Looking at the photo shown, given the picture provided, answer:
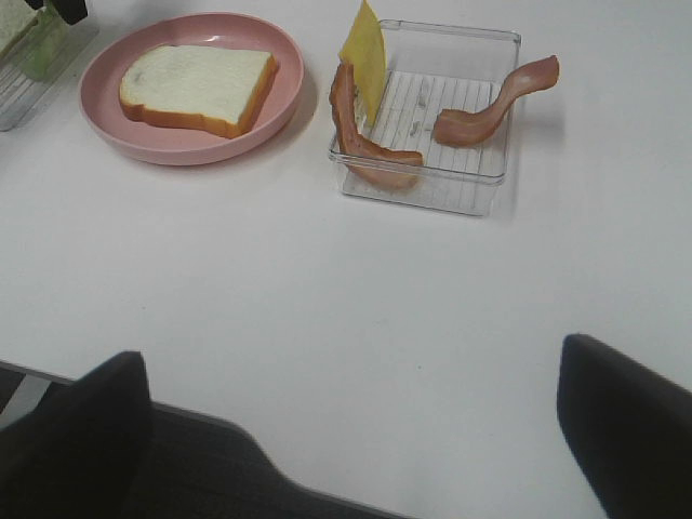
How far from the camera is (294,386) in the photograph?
0.342 meters

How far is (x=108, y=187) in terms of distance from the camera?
0.453 m

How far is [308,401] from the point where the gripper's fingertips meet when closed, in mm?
228

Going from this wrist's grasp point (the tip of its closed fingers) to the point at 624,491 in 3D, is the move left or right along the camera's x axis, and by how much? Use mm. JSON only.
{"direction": "right", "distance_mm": 50}

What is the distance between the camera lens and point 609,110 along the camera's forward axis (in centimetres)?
48.5

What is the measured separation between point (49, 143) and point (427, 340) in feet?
1.234

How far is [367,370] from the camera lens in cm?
34.7

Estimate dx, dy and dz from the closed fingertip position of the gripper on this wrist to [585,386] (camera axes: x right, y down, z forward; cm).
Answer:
(4.7, -0.2, -1.2)

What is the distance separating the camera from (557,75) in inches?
16.02

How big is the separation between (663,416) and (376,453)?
0.252 metres

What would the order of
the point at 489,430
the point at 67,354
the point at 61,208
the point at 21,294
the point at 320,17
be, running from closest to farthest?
1. the point at 489,430
2. the point at 67,354
3. the point at 21,294
4. the point at 61,208
5. the point at 320,17

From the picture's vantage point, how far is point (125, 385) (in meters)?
0.107

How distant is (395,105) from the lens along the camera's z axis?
1.643ft

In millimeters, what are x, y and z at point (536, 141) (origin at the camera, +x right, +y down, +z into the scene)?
(164, -84, 467)

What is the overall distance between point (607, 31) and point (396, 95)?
0.769 feet

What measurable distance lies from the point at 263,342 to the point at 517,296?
177 mm

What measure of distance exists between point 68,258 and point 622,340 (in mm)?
395

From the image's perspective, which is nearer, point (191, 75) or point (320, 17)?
point (191, 75)

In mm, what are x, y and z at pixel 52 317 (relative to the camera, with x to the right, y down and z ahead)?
(-204, 54, 380)

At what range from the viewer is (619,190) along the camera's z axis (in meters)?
0.429

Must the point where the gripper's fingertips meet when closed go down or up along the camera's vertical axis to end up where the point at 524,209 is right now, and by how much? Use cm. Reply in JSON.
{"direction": "up", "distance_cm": 5.5}

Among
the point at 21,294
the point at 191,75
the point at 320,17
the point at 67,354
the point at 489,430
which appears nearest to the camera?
the point at 489,430

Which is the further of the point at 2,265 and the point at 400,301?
the point at 2,265

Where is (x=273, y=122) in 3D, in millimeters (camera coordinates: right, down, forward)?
(-62, -99, 460)

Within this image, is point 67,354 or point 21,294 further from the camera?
point 21,294

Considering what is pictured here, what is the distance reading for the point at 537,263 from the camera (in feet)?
1.284

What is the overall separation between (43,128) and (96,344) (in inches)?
9.61
